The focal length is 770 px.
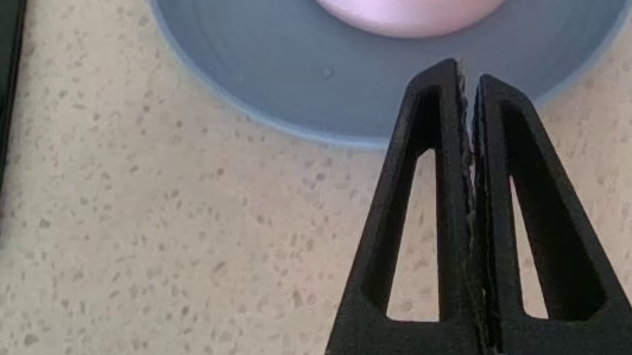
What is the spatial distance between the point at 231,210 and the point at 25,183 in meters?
0.079

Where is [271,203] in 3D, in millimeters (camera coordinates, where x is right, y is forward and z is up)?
(-14, 285, -9)

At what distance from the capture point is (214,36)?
0.968 feet

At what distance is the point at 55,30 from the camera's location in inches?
12.92

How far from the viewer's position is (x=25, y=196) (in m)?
0.297

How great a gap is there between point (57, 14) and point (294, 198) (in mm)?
134

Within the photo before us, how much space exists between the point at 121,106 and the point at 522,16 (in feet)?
0.520

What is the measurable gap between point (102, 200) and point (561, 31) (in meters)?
0.180

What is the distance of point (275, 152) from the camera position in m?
0.293

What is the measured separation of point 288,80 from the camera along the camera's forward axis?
0.285 metres

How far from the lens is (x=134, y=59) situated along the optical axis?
1.045 ft

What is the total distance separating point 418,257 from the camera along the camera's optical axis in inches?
10.59

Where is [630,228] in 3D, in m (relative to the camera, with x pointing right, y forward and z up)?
(0.111, 0.265, -0.018)

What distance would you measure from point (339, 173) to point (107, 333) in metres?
0.096

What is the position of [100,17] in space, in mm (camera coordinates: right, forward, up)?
(-88, 330, 67)

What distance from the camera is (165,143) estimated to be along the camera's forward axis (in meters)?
0.299

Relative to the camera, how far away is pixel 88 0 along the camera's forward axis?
334 mm
